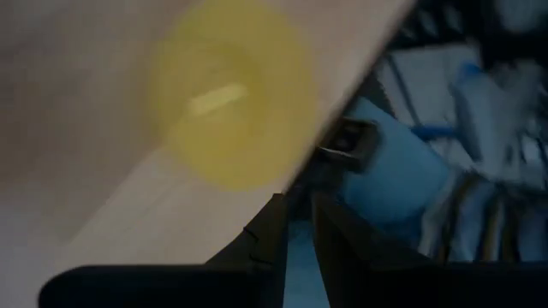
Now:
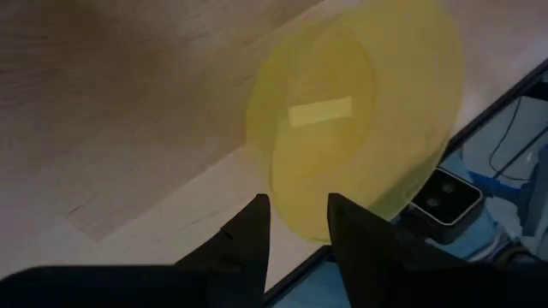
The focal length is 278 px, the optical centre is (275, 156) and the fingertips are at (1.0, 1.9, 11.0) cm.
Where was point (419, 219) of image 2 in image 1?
[336, 161]
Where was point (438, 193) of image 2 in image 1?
[343, 135]
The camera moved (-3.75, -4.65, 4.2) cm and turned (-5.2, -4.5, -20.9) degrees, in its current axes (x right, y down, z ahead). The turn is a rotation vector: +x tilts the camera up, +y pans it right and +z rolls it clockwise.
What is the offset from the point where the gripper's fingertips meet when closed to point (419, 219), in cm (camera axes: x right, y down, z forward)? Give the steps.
Match in image 1: (336, 161)
Lens distortion: small
With the camera's turn undone = (336, 161) rotated by (5.2, 4.5, 20.9) degrees = (357, 162)
Shift in x = 357 - 419 = -62 px
Pixels from centre = 357 - 275 = 82 px
Depth = (focal length * move right - pixels from centre * move ahead) / shift = (278 * (-3.75) - 82 * 4.2) / (-62) = (-1042.5 - 344.4) / (-62) = -1386.9 / (-62) = 22.4 cm
Right of the camera = (x - centre x) * depth / focal length = (419 - 275) * 22.4 / 278 = 11.6 cm
Down from the camera = (y - centre y) * depth / focal length = (219 - 156) * 22.4 / 278 = 5.1 cm
Offset = (right, down, depth) - fingertips = (11.6, 5.1, 22.4) - (1.0, 1.9, 11.0) = (10.6, 3.2, 11.4) cm
Is that point where the fingertips would close? no
